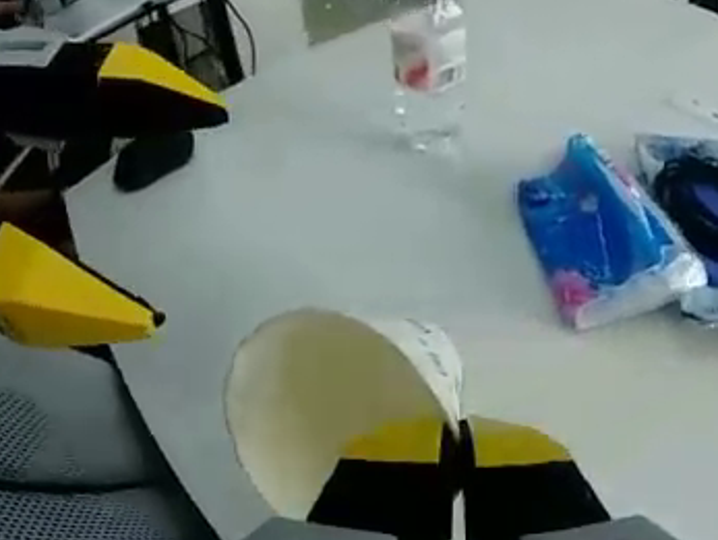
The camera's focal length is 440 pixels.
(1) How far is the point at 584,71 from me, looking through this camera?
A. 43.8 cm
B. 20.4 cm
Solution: A
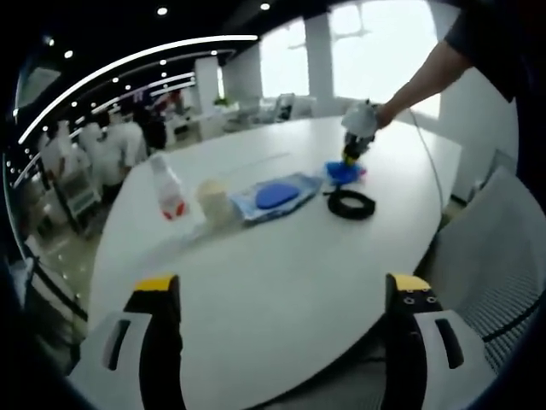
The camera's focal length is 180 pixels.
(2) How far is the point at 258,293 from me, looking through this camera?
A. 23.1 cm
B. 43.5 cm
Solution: A
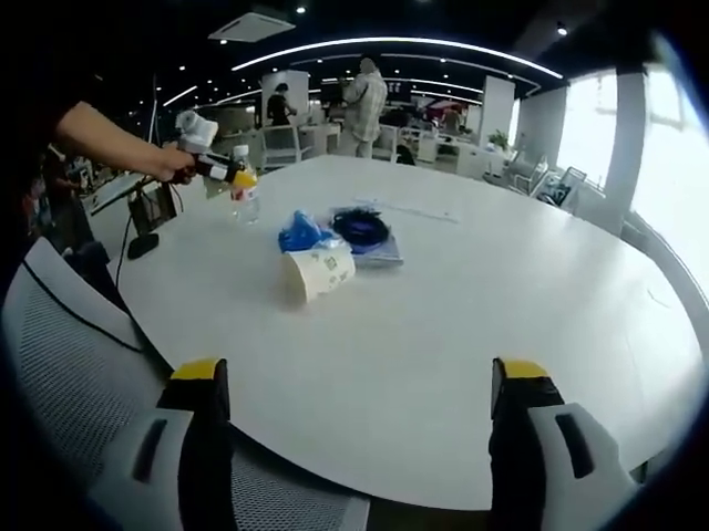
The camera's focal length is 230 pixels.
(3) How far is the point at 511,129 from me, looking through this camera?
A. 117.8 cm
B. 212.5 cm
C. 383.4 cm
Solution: C
